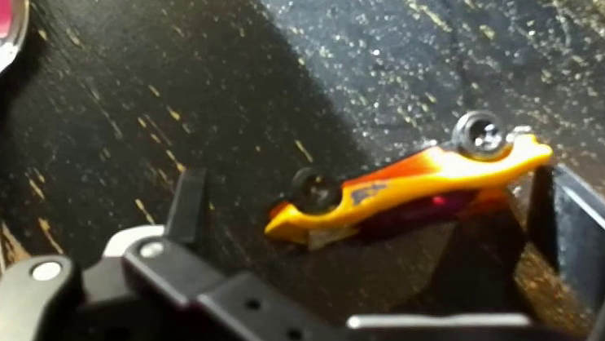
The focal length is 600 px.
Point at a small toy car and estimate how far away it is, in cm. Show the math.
Position in the image: (444, 181)
Endpoints: (265, 231), (536, 140)
Size in pixels = sqrt((536 - 265)^2 + (231 - 140)^2) = 286 px
Real size: about 7.3 cm
Distance from the camera = focal length * real size / size in pixels = 600 * 7.3 / 286 = 15.3 cm
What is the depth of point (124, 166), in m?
0.174
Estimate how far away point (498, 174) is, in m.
0.147
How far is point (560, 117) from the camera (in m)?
0.182
